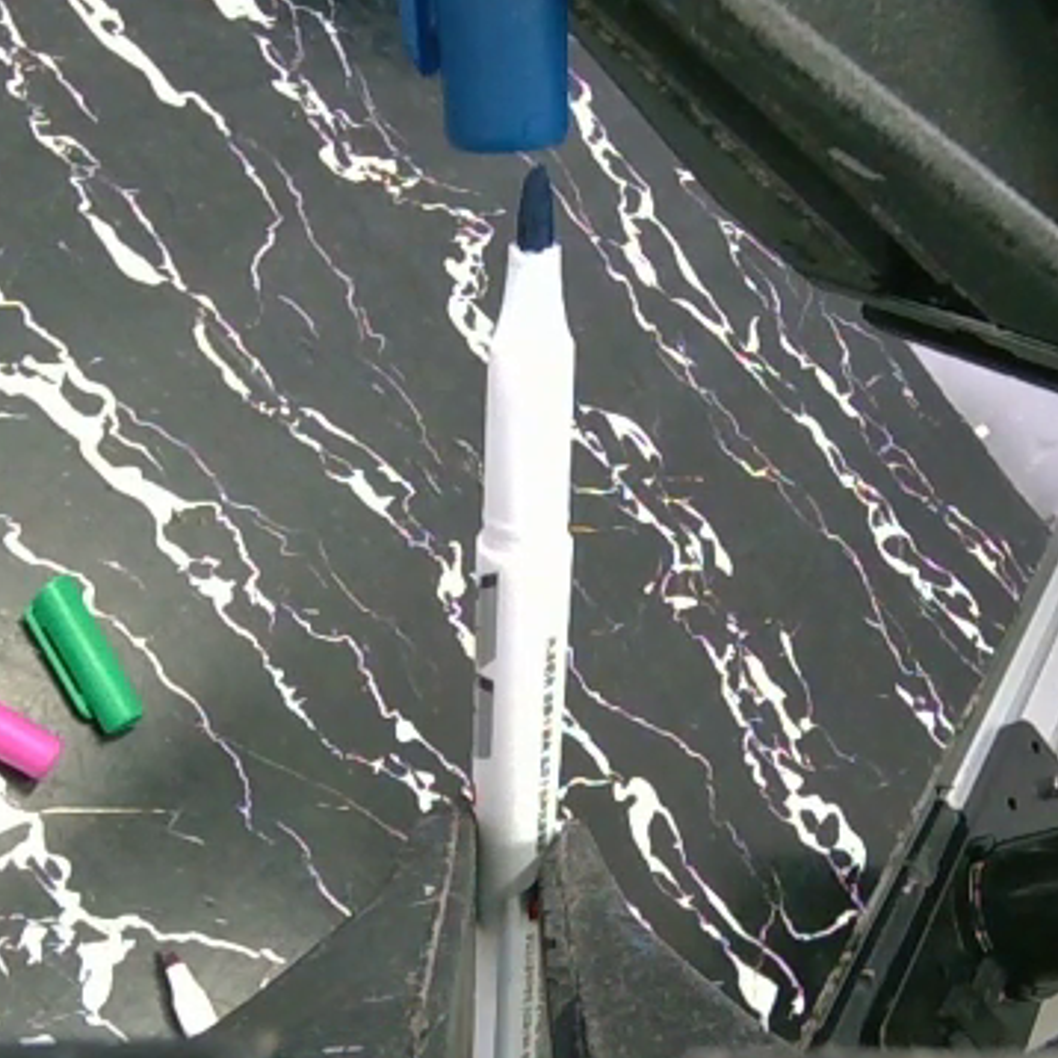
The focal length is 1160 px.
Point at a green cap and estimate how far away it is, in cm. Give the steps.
Pixel: (60, 622)
Opposite edges: (43, 588), (119, 732)
Apparent span = √((119 − 43)² + (732 − 588)²) = 163 px
Real span ≈ 4.1 cm
Depth = focal length × real span / apparent span = 1160 × 4.1 / 163 = 29.2 cm
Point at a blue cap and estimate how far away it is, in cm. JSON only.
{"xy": [495, 42], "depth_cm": 9.5}
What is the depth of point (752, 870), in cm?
41.5
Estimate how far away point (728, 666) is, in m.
0.441
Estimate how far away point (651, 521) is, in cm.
44.1
